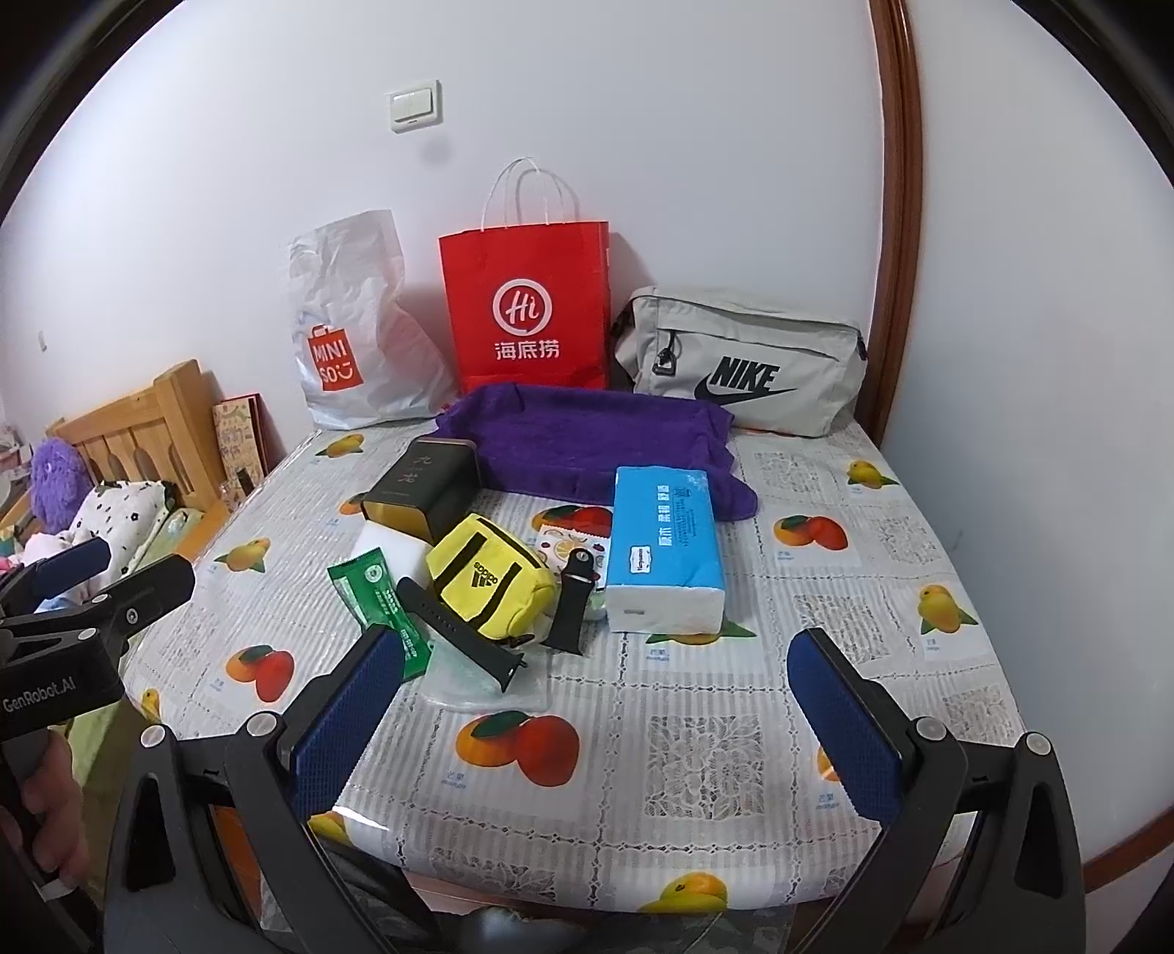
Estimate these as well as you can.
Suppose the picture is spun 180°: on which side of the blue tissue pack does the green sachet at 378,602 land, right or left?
Right.
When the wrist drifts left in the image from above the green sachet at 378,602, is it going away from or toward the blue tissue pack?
Away from.
